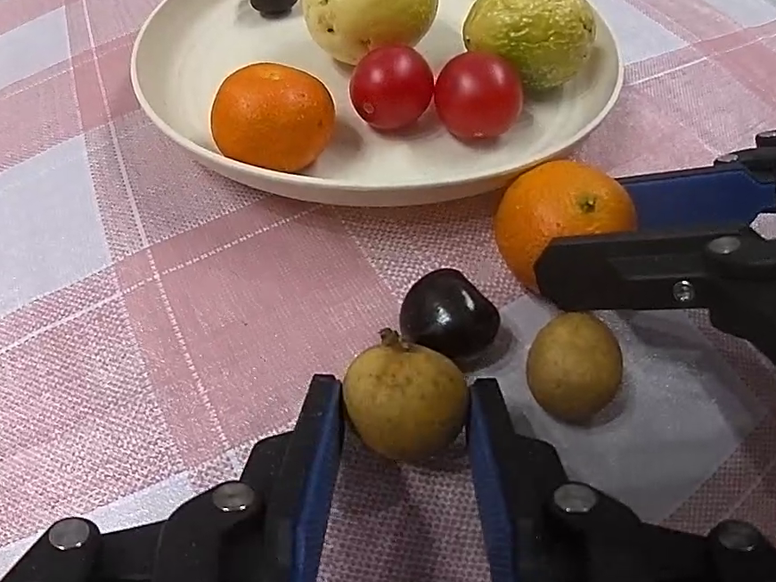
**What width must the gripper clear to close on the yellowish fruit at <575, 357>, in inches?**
1.0 inches.

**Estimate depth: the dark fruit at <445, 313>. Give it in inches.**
5.2 inches.

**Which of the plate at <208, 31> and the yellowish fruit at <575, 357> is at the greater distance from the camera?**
The plate.

